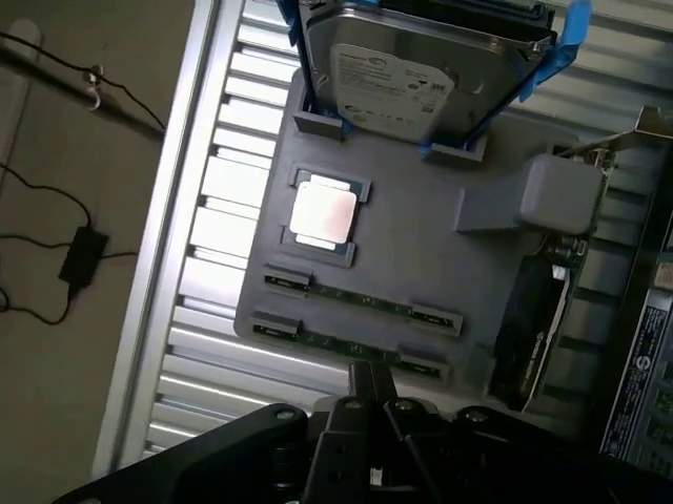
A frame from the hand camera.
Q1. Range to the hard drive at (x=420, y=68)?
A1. 18.7 centimetres.

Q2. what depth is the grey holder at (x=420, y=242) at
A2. 30.4 centimetres.

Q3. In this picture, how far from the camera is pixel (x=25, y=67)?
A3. 39.1 centimetres.

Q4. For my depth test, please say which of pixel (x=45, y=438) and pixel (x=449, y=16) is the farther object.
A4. Pixel (x=45, y=438).

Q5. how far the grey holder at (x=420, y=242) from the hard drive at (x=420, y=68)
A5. 14.1 centimetres.

